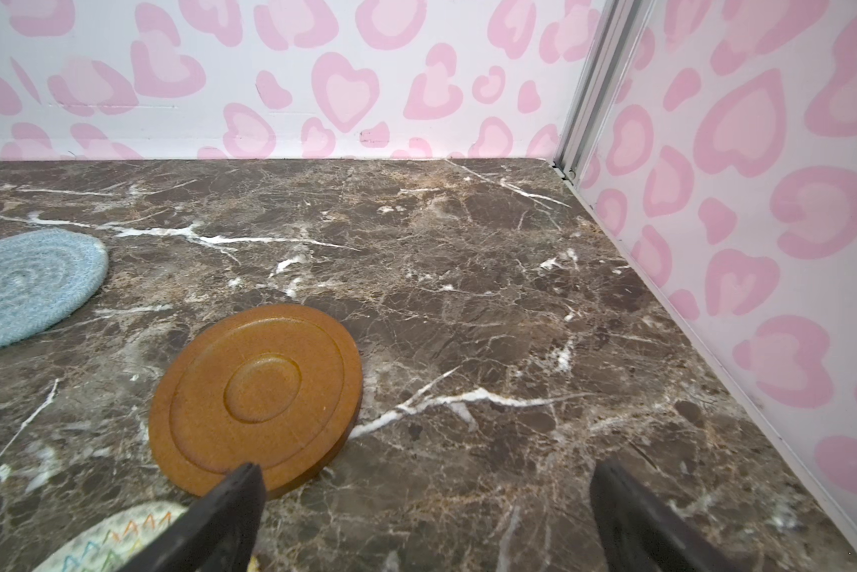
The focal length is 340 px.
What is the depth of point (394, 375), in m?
0.209
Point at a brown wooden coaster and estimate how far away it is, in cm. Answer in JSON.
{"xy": [260, 389], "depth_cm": 18.8}
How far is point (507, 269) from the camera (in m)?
0.283
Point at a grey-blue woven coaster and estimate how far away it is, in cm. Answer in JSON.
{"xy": [26, 278], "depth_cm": 23.0}
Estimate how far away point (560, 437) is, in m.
0.192
